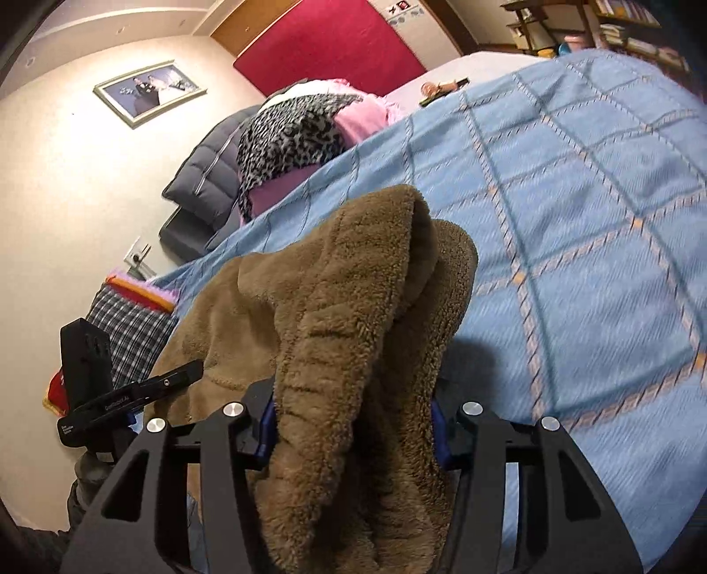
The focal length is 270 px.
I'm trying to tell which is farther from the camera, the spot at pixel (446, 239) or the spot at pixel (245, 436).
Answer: The spot at pixel (446, 239).
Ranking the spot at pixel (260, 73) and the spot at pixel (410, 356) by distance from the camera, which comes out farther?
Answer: The spot at pixel (260, 73).
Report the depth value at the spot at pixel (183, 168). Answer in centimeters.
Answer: 123.9 centimeters.
